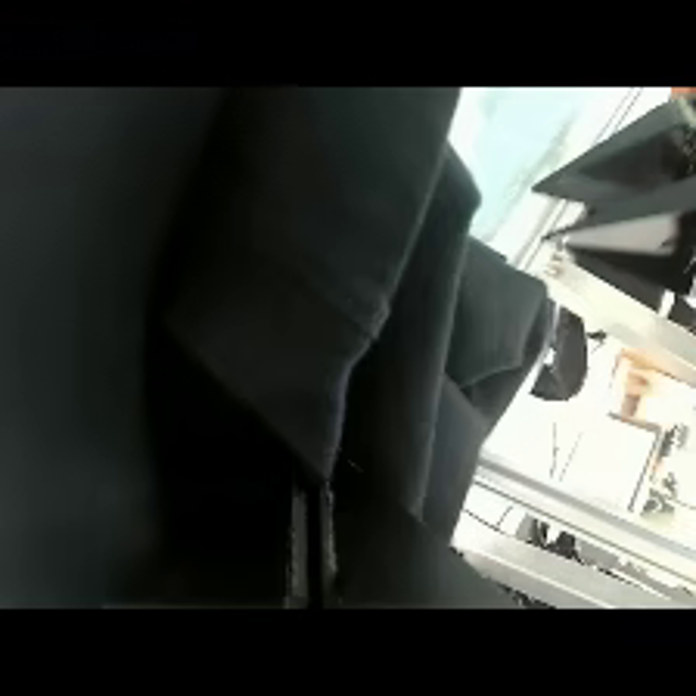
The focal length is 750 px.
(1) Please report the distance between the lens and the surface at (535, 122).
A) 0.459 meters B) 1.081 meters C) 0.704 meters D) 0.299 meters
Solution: A
